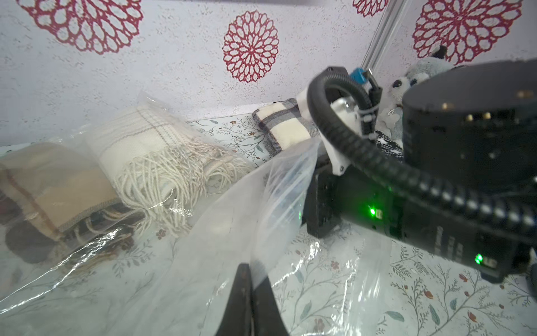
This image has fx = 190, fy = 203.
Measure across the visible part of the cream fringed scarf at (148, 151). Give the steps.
Real size ≈ 23.7 cm
Edge pixels: (116, 118), (197, 200)
Size in the image = √((197 − 116)² + (200 − 118)²) = 115 px
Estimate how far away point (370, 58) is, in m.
0.661
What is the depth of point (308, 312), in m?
0.259
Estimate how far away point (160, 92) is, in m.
0.500
